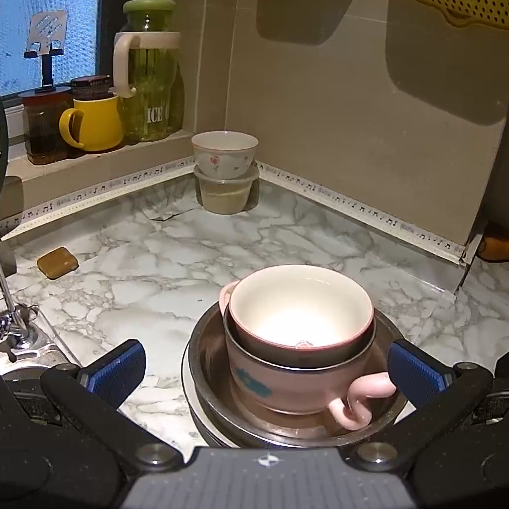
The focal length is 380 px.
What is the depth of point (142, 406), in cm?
33.0
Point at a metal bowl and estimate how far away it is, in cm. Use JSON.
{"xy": [227, 417], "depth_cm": 25.8}
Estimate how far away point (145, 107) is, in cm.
55.8
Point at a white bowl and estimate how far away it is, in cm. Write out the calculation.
Location: (225, 154)
Endpoints: (194, 155), (254, 155)
Apparent size = 254 − 194 = 60 px
True size ≈ 9.9 cm
Depth = focal length × true size / apparent size = 380 × 9.9 / 60 = 62.7 cm
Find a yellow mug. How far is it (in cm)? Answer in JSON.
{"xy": [91, 125], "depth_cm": 50.2}
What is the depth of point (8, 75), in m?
0.436
